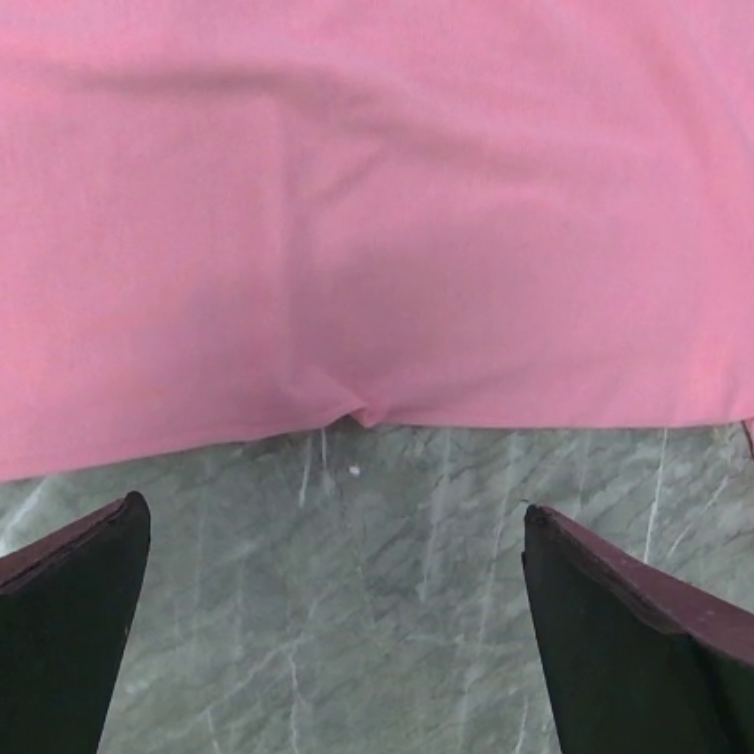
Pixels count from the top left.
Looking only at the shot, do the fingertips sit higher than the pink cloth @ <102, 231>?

No.

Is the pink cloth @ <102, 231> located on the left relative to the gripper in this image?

Yes.

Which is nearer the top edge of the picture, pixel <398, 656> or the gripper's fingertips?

The gripper's fingertips.

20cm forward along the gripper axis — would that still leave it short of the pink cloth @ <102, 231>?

No.

